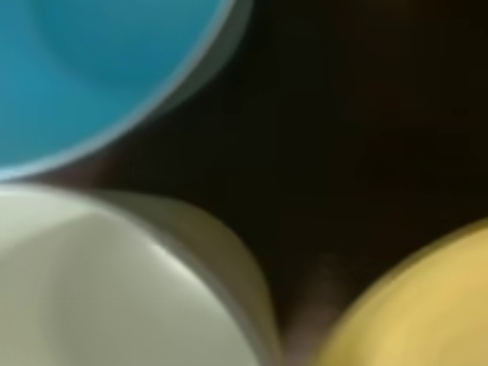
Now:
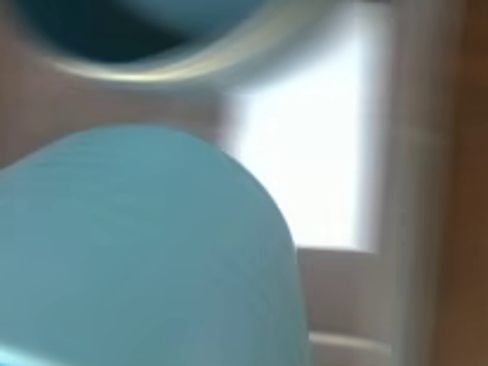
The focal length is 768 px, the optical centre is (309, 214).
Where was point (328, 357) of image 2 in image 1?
out of view
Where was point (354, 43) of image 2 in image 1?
out of view
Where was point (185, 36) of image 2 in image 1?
out of view
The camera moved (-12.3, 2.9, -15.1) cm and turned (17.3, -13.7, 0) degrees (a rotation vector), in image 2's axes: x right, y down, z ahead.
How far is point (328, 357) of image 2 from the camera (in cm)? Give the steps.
In image 1: out of view, so can't triangulate
Estimated depth: about 35.1 cm
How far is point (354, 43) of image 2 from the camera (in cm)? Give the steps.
In image 1: out of view, so can't triangulate
Estimated depth: about 37.5 cm
